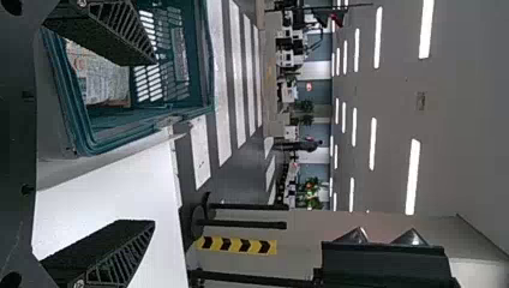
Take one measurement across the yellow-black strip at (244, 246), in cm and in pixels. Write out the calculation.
Actual span ≈ 78.7 cm
Edge pixels: (196, 243), (276, 248)
Apparent span = √((276 - 196)² + (248 - 243)²) = 80 px
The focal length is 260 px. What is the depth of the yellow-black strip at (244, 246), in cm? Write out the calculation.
Depth = focal length × actual span / apparent span = 260 × 78.7 / 80 = 255.8 cm
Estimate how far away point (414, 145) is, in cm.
381.0
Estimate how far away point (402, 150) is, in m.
4.355
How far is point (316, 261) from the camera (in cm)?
234.4
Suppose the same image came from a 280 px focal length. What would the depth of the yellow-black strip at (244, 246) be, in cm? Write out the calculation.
Depth = focal length × actual span / apparent span = 280 × 78.7 / 80 = 275.4 cm
